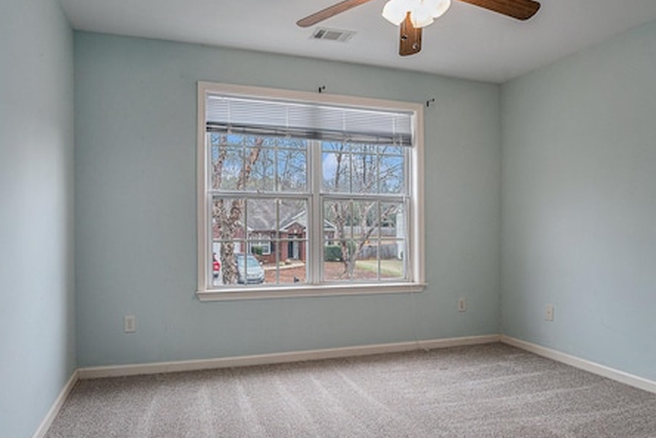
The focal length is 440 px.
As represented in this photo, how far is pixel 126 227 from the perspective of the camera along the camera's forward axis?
10.5ft

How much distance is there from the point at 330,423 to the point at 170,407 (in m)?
0.98

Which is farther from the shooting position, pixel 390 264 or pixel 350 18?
pixel 390 264

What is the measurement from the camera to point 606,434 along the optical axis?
2.33 metres

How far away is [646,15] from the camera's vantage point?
2.98m

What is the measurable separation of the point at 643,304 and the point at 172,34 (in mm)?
3806

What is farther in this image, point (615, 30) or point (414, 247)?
point (414, 247)

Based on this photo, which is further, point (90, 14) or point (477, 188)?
point (477, 188)

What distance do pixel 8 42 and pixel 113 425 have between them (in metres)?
1.95

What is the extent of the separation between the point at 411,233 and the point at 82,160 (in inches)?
108

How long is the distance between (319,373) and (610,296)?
2211 millimetres

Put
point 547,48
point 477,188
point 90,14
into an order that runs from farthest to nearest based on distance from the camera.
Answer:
point 477,188 → point 547,48 → point 90,14

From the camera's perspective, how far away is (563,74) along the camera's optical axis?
3.69 meters

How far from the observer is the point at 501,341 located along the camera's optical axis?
4.24m

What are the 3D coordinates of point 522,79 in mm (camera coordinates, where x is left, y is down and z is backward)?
(-1762, -1263, -4114)

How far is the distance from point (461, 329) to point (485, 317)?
0.94 ft

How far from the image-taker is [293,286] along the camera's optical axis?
144 inches

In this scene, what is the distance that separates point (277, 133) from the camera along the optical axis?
361 centimetres

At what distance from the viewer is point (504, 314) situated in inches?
167

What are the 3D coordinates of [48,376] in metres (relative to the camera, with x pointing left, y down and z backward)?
(1.54, 0.87, -2.35)

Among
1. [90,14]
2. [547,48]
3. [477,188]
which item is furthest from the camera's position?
[477,188]

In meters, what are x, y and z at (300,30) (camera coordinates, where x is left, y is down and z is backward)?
(0.20, -1.33, -3.18)

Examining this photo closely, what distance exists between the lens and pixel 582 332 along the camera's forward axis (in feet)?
11.3
